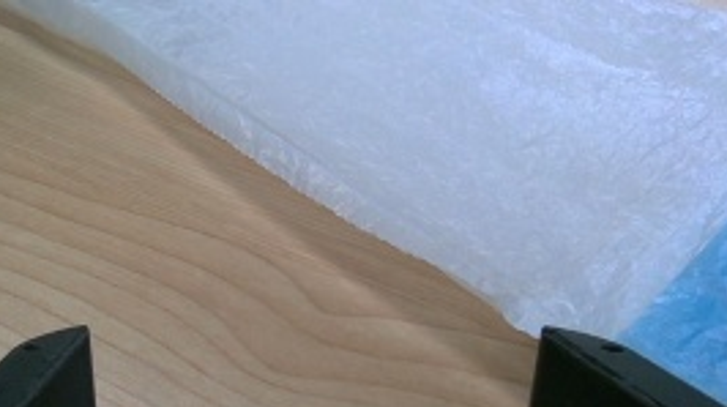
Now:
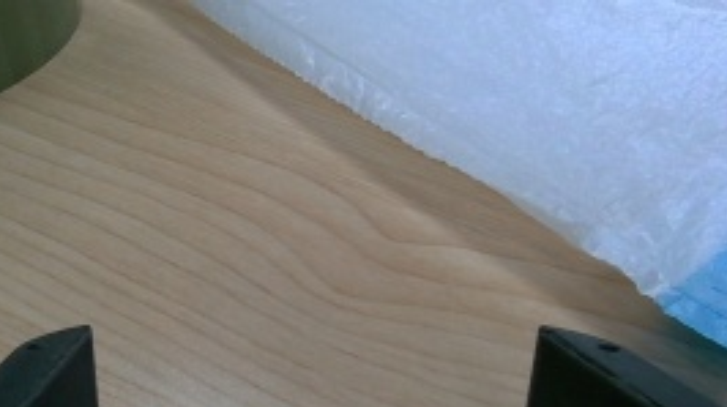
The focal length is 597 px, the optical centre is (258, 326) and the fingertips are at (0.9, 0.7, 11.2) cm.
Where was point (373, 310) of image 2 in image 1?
[305, 386]
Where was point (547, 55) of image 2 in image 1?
[481, 119]
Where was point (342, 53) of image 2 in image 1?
[278, 126]
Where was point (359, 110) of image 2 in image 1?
[293, 183]
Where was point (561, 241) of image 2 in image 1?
[490, 310]
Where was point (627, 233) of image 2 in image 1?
[550, 303]
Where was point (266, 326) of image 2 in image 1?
out of view
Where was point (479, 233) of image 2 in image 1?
[412, 303]
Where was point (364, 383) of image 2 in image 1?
out of view
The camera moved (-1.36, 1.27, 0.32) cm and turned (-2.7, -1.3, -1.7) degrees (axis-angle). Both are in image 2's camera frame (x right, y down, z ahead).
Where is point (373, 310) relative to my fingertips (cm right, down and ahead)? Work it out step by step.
Same point in image 1: (305, 386)
Lens distortion: small
Corrected for the turn = (305, 386) rotated by (2.7, 1.3, 1.7) degrees = (317, 359)
Shift in x = 317 - 373 = -56 px
Pixels from centre = 317 - 258 = 59 px
Depth = (focal length · move right - pixels from centre · move ahead) / shift = (597 · (-1.36) - 59 · 0.32) / (-56) = (-811.92 - 18.88) / (-56) = -830.8 / (-56) = 14.8 cm
Right of the camera = (x - centre x) · depth / focal length = (373 - 258) · 14.8 / 597 = 2.9 cm
Down from the camera = (y - centre y) · depth / focal length = (310 - 326) · 14.8 / 597 = -0.4 cm
Offset = (right, down, depth) - fingertips = (2.9, -0.4, 14.8) - (0.9, 0.7, 11.2) = (2.0, -1.1, 3.6) cm
Would the fingertips close on that exact spot? no
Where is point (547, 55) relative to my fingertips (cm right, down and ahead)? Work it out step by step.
Same point in image 1: (481, 119)
Lens distortion: small
Corrected for the turn = (481, 119) rotated by (2.7, 1.3, 1.7) degrees = (507, 92)
Shift in x = 507 - 547 = -40 px
Pixels from centre = 507 - 258 = 249 px
Depth = (focal length · move right - pixels from centre · move ahead) / shift = (597 · (-1.36) - 249 · 0.32) / (-40) = (-811.92 - 79.68) / (-40) = -891.6 / (-40) = 22.3 cm
Right of the camera = (x - centre x) · depth / focal length = (547 - 258) · 22.3 / 597 = 10.8 cm
Down from the camera = (y - centre y) · depth / focal length = (55 - 326) · 22.3 / 597 = -10.1 cm
Offset = (right, down, depth) - fingertips = (10.8, -10.1, 22.3) - (0.9, 0.7, 11.2) = (9.9, -10.8, 11.1) cm
Would the fingertips close on that exact spot? no
